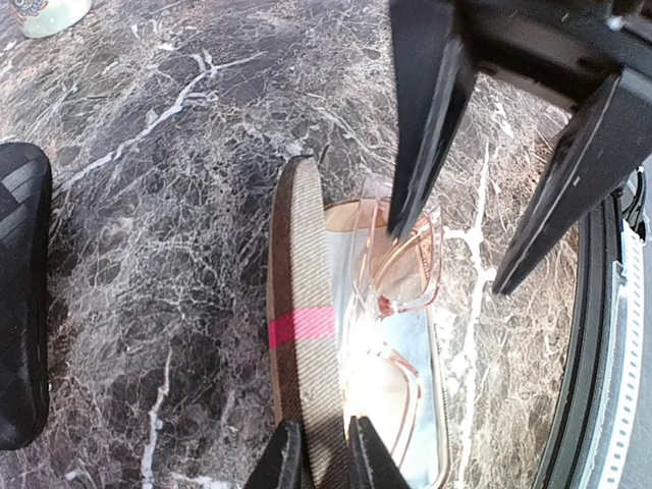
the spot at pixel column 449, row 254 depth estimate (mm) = 212
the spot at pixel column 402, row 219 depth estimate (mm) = 114
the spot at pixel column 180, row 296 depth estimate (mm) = 165
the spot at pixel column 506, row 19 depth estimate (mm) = 73
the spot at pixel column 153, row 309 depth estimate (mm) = 159
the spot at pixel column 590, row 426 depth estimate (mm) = 190
